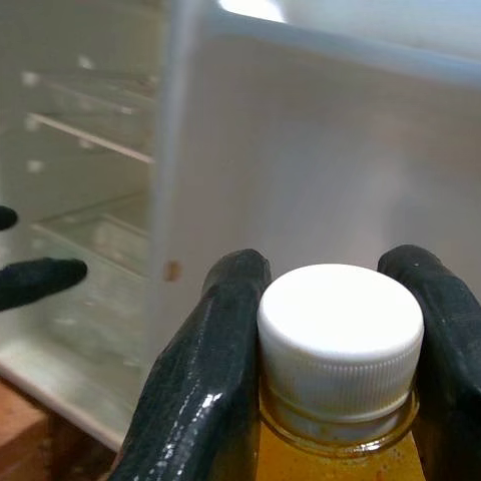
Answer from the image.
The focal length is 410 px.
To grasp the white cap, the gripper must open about 2.4 cm.
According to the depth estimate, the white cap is 6.3 cm from the camera.
